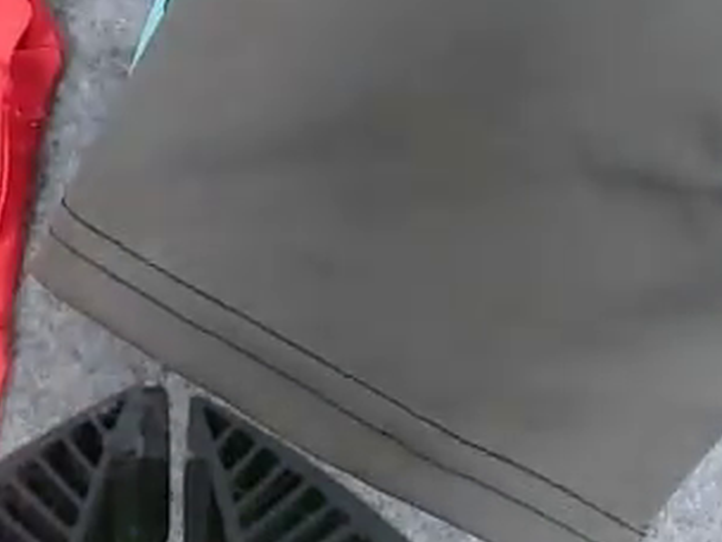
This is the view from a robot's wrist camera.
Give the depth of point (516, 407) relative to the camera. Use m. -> 0.242
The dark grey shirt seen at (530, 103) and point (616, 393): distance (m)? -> 0.067
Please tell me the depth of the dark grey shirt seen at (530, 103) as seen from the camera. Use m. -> 0.246
